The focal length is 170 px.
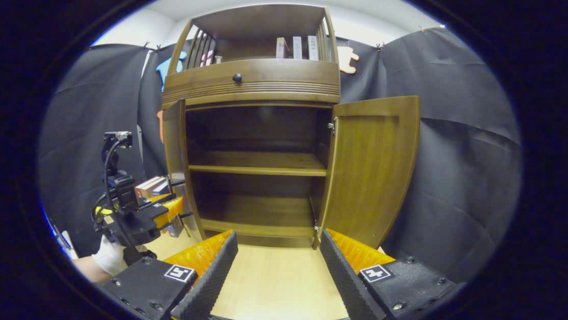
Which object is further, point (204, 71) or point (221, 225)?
point (221, 225)

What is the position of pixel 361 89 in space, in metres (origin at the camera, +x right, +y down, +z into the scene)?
(0.531, -0.553, 0.916)

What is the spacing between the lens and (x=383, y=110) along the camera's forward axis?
0.721ft

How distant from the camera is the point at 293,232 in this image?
57.3 cm

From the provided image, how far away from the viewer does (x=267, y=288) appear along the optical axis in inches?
14.45

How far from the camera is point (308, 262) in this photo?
506 millimetres

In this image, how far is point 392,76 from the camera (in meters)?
0.799

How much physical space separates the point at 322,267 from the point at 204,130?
907mm

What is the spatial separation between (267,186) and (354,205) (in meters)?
0.613

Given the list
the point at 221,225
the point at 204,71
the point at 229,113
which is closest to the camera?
the point at 204,71

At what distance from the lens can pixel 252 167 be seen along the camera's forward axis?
50.9 cm

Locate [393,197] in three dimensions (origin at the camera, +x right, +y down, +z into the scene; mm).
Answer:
(169, 62, 200)

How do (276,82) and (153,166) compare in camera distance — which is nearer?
(276,82)

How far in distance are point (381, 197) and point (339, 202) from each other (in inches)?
6.80

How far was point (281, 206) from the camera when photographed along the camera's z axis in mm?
774

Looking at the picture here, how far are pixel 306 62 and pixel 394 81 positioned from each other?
864 mm

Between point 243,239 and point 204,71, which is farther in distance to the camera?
point 243,239

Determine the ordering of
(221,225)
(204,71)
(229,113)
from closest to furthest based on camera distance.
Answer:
(204,71), (221,225), (229,113)

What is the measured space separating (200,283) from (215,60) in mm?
934

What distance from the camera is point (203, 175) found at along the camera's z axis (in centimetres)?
76.5

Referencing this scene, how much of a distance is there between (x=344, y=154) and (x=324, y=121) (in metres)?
0.214

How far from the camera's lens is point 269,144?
0.813m

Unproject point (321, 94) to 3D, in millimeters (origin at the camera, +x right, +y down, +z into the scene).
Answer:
(104, -207, 407)
